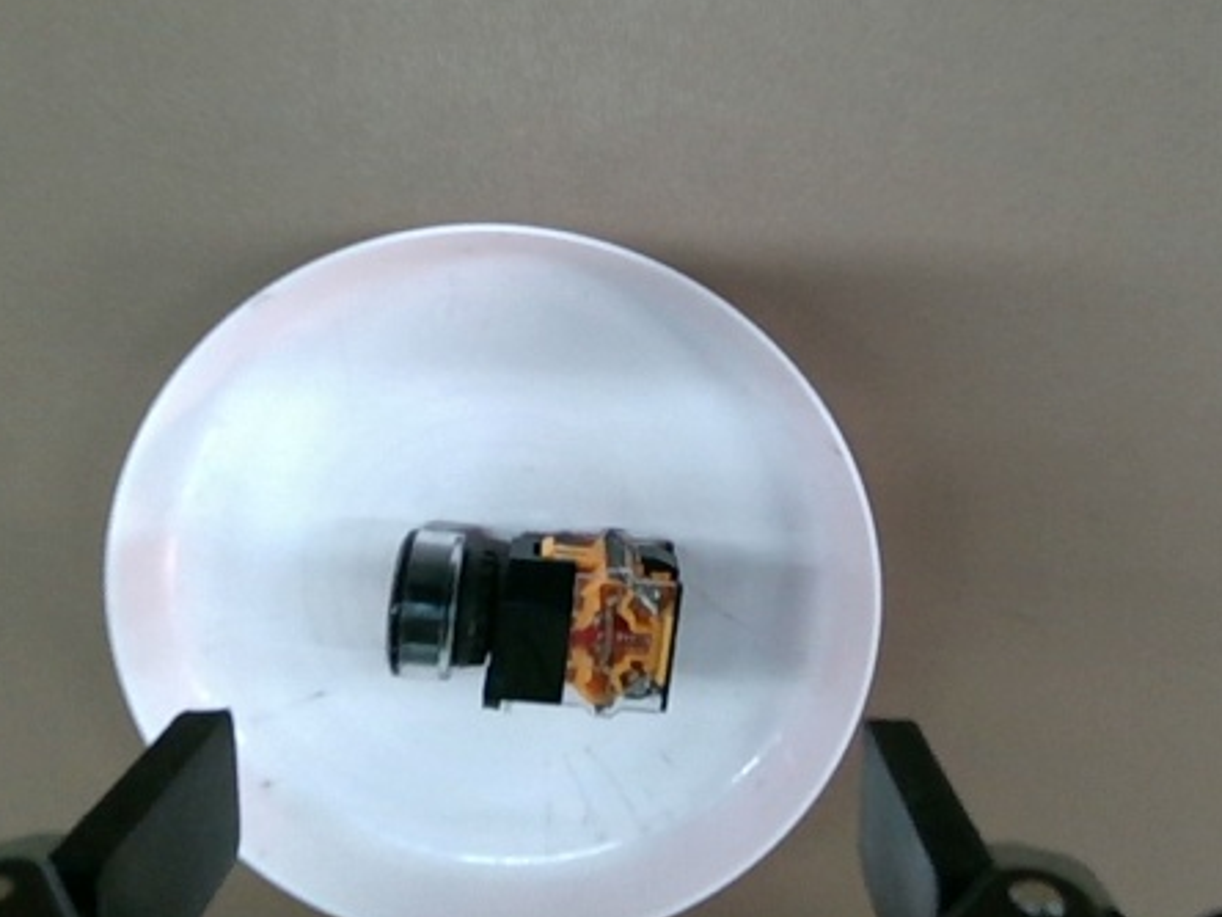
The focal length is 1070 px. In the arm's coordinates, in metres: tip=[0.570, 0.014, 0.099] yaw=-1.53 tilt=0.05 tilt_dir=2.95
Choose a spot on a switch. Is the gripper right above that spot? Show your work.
Switch: pixel (540, 623)
Where the gripper would land: (582, 558)
Gap right in the image ≈ -0.010 m
Gap up in the image ≈ -0.014 m
Image right, in the arm's axes = (cos(yaw), sin(yaw)) = (cos(-1.53), sin(-1.53)) = (0.041, -0.999)
Image up, in the arm's axes = (-sin(yaw), cos(yaw)) = (0.999, 0.041)
Move = gap right × image right + gap up × image up = -0.010 × (0.041, -0.999) + (-0.014) × (0.999, 0.041) = (-0.014, 0.009) m
New position = tip + move = (0.570, 0.014) + (-0.014, 0.009) = (0.556, 0.023) m
Distance to move = √((-0.014)² + 0.009²) = 0.017 m
Lined up (within 0.02 m)? 0.017 < 0.02, so yes
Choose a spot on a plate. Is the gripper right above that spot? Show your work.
Plate: pixel (295, 384)
Where the gripper would land: (582, 558)
Gap right in the image ≈ -0.070 m
Gap up in the image ≈ 0.038 m
Image right, in the arm's axes = (cos(yaw), sin(yaw)) = (cos(-1.53), sin(-1.53)) = (0.041, -0.999)
Image up, in the arm's axes = (-sin(yaw), cos(yaw)) = (0.999, 0.041)
Move = gap right × image right + gap up × image up = -0.070 × (0.041, -0.999) + 0.038 × (0.999, 0.041) = (0.035, 0.071) m
New position = tip + move = (0.570, 0.014) + (0.035, 0.071) = (0.605, 0.085) m
Distance to move = √(0.035² + 0.071²) = 0.079 m
Lined up (within 0.02 m)? 0.079 ≥ 0.02, so no
